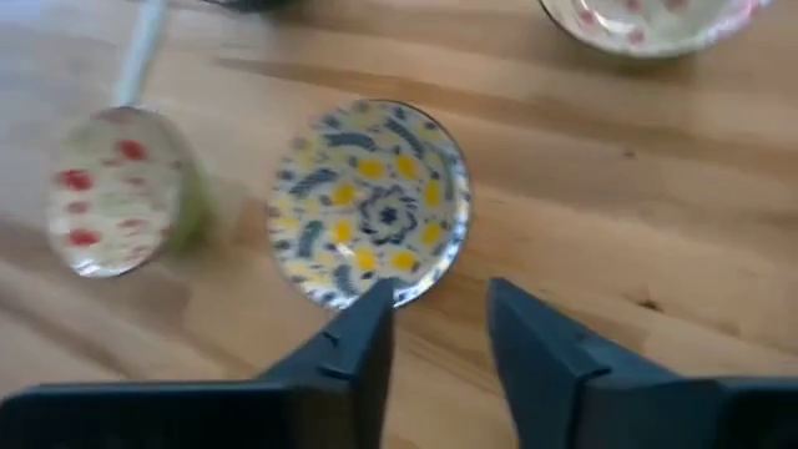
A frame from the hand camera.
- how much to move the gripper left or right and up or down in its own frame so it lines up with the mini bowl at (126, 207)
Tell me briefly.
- You'd move 235 mm to the left and 44 mm down.
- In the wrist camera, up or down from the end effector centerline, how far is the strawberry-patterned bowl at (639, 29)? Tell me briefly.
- Estimate: 82 mm up.
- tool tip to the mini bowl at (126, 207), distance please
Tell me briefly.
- 317 mm, roughly.
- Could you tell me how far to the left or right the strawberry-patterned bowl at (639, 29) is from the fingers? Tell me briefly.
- Around 134 mm to the right.
